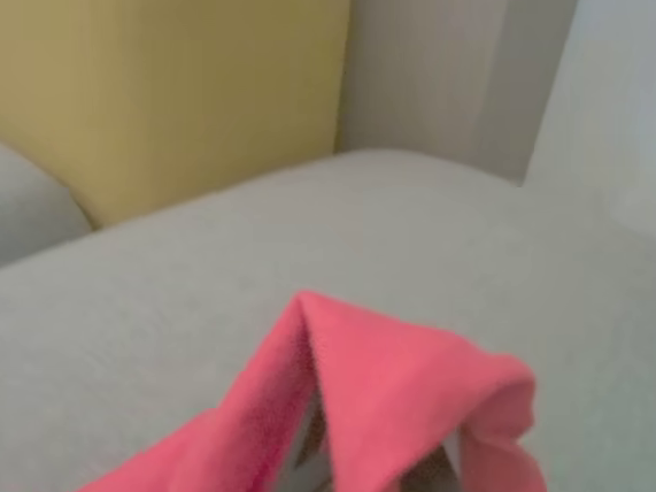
(1) Which sits closer to the camera, pixel [174, 308] or pixel [302, 59], in this frame?
Solution: Pixel [174, 308]
(2) Relative to pixel [91, 360], how far back does pixel [614, 120] sit in centimeters?
Solution: Approximately 52.0 centimeters
(3) Please determine whether pixel [5, 72] is closer to the camera than pixel [354, 129]. (yes/no)
Solution: Yes
(4) At what distance from the camera does pixel [23, 62] appear in centimeters?
Solution: Approximately 59.3 centimeters
(5) Between pixel [614, 120] and pixel [354, 129], what's the distance in centimeters?
Solution: Approximately 37.3 centimeters
